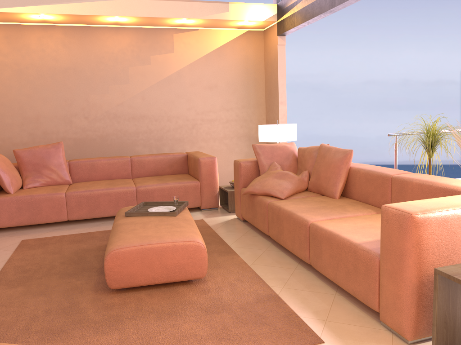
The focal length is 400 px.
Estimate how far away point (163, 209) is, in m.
3.41
